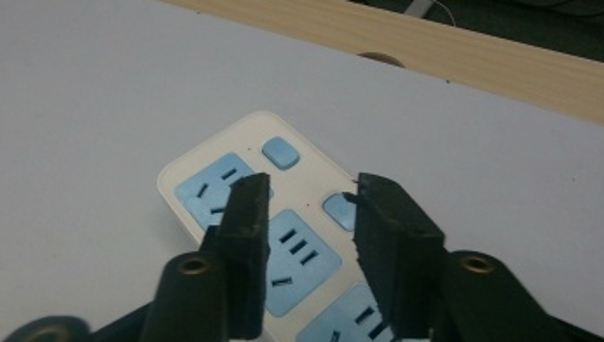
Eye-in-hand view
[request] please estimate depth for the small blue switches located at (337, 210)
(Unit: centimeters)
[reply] 16.0
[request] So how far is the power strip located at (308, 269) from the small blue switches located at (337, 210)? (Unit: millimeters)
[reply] 29
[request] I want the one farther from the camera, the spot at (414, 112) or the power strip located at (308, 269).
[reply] spot at (414, 112)
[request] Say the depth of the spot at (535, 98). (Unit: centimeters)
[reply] 26.8
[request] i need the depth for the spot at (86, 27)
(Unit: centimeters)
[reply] 30.4
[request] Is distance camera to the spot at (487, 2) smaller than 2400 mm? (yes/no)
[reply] Yes
